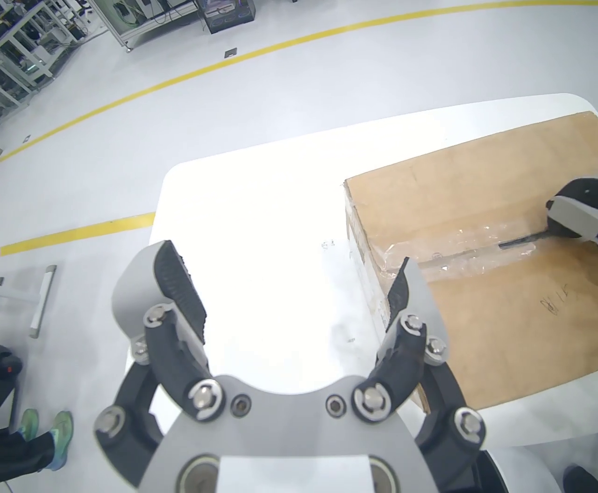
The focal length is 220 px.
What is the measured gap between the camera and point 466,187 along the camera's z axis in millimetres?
220

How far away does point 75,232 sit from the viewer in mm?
1487

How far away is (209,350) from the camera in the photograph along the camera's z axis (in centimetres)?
39.2

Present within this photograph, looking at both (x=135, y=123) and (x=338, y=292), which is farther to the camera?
(x=135, y=123)

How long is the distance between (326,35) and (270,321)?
2.249m

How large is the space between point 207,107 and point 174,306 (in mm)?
2003

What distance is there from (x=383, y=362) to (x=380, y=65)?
1934 millimetres

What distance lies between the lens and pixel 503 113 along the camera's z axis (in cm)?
41.4

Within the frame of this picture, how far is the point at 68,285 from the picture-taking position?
1.324 m

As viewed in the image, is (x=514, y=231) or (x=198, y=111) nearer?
(x=514, y=231)

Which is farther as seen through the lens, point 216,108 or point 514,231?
point 216,108

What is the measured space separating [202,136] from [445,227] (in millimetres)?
1729

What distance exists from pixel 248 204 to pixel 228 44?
2361mm

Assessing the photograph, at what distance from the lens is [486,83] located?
119.4cm

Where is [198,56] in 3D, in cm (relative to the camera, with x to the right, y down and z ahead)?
(-87.1, -179.5, 198.3)

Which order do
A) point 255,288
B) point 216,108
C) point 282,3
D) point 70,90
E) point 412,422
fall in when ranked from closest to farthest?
1. point 412,422
2. point 255,288
3. point 216,108
4. point 282,3
5. point 70,90

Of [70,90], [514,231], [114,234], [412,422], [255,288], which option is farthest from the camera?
[70,90]

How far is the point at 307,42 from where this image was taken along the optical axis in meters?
1.690

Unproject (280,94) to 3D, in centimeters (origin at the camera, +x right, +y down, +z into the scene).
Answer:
(-7.9, -107.7, 152.8)

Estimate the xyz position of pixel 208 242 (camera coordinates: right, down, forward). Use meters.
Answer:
(-0.175, -0.012, 0.472)

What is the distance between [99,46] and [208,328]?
467.0cm

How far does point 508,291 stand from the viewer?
178 millimetres

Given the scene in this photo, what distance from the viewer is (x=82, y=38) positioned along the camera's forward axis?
10.431 feet
